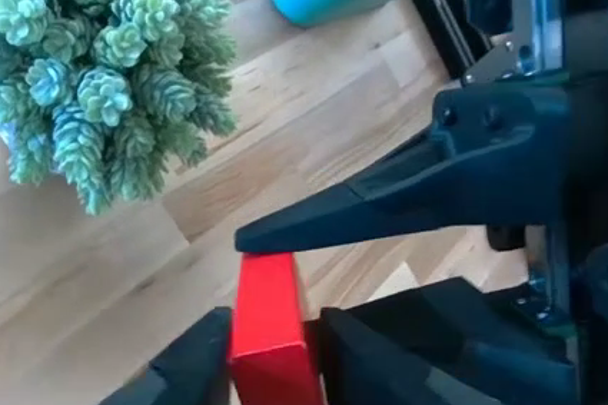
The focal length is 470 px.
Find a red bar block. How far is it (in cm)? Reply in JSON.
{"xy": [273, 369], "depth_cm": 8.6}
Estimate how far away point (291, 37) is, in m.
0.402
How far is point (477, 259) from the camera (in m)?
0.499
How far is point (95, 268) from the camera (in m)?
0.292
